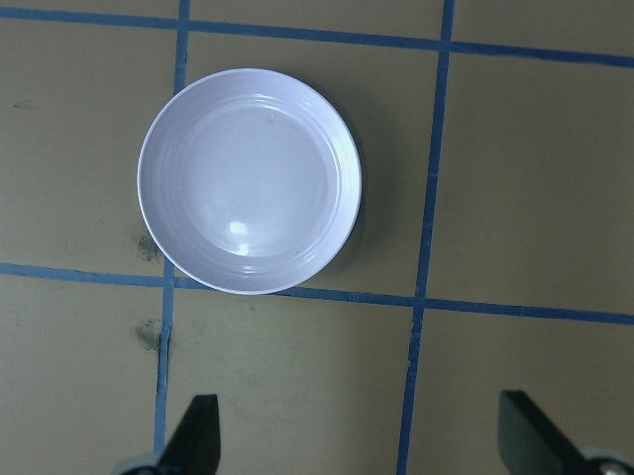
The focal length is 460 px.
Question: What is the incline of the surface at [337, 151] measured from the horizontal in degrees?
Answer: 37

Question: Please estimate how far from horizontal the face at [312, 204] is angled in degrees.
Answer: 3

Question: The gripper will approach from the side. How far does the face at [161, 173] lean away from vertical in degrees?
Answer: 59

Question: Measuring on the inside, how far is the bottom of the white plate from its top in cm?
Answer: 2.2

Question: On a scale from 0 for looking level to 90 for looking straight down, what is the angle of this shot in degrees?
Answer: 86

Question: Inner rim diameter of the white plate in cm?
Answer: 18.9

